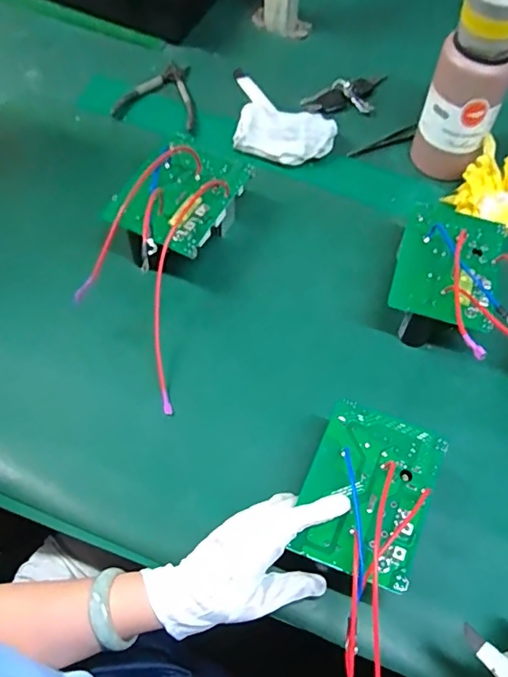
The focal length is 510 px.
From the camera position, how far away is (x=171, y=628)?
0.369 m

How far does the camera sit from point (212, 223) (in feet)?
2.016

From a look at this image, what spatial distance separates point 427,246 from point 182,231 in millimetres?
267

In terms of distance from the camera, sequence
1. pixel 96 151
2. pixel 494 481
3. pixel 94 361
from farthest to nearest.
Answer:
pixel 96 151, pixel 94 361, pixel 494 481

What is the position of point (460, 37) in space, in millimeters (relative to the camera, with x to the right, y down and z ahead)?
(231, -303, 666)

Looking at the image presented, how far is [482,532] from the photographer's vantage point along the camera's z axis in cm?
45.4

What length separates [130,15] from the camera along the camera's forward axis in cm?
88.4

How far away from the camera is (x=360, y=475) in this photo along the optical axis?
0.432 m

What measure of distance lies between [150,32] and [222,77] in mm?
119

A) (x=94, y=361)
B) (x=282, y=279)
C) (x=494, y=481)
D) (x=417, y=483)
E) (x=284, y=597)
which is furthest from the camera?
(x=282, y=279)

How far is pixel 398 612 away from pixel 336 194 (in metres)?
0.531

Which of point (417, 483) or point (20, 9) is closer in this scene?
point (417, 483)

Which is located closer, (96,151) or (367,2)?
(96,151)

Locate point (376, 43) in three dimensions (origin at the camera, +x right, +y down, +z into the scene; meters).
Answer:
(0.204, -0.438, 0.989)

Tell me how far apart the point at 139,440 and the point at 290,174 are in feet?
1.370

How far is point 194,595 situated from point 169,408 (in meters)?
0.204

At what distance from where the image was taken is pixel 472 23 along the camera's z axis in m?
0.651

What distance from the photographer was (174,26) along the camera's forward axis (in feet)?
2.912

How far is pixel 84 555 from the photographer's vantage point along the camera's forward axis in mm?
529

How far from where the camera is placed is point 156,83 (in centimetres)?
82.7

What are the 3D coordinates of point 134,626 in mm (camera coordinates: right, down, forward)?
(-100, 240, 373)

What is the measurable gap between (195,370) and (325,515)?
226 millimetres

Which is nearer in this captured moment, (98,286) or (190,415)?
(190,415)
